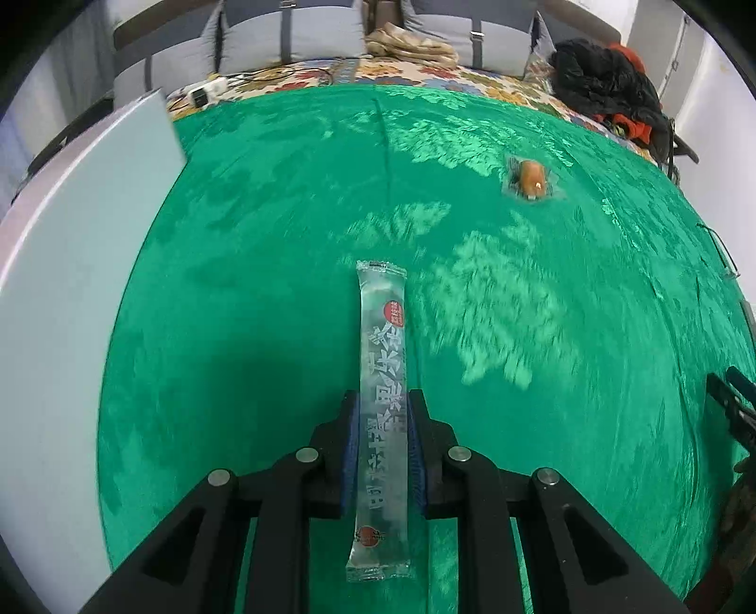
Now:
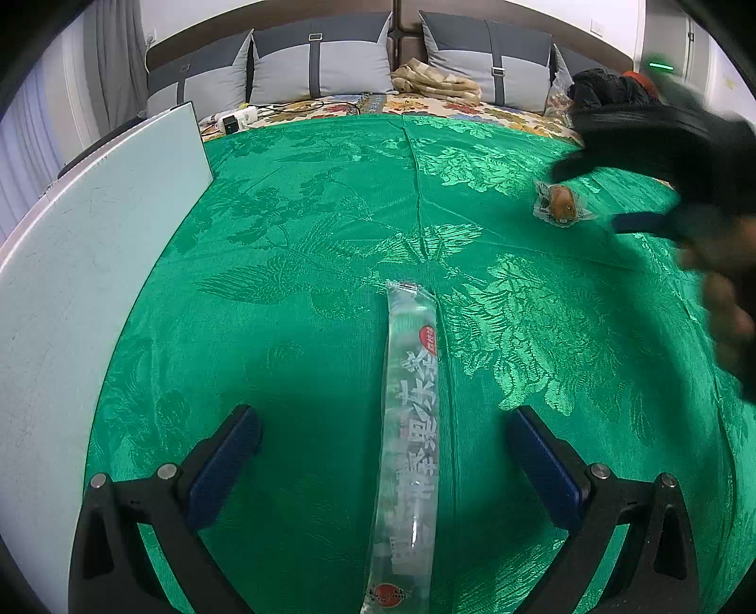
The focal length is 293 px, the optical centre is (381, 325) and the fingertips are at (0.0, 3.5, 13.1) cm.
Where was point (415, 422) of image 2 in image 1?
[381, 388]
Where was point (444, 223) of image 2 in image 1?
[414, 201]
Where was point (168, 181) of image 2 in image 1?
[143, 174]
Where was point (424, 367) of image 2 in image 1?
[388, 339]
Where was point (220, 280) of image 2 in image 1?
[202, 269]
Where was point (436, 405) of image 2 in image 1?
[400, 372]
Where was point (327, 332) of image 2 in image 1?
[304, 313]
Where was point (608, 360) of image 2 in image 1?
[568, 335]
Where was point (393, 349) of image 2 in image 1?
[364, 325]
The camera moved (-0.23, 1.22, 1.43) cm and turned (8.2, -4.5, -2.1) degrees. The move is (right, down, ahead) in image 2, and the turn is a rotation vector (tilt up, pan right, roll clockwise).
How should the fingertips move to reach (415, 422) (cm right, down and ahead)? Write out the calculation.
In image 1: (381, 388)
Lens distortion: too large to triangulate
Depth by eye ≈ 10.4 cm
Right of the camera ≈ 1.3 cm
Down from the camera ≈ 3.6 cm
From the fingertips = (right, down, depth) - fingertips = (1.3, 3.6, 10.4) - (0.0, 3.5, 13.1) = (1.3, 0.1, -2.7) cm
Between the fingers? maybe
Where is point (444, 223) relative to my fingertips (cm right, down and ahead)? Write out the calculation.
In image 1: (414, 201)
Lens distortion: small
Without the rotation = (414, 201) rotated by (-8.2, 4.5, 2.1) degrees = (439, 248)
Shift in y = 248 - 223 = 25 px
Pixels from centre = 248 - 325 = -77 px
Depth = (focal length * move down - pixels from centre * move ahead) / shift = (293 * 1.22 - (-77) * 1.43) / 25 = (357.46 - (-110.11)) / 25 = 467.57 / 25 = 18.7 cm
Right of the camera ≈ 4.3 cm
Down from the camera ≈ -6.9 cm
From the fingertips = (right, down, depth) - fingertips = (4.3, -6.9, 18.7) - (0.0, 3.5, 13.1) = (4.3, -10.4, 5.6) cm
Between the fingers? no
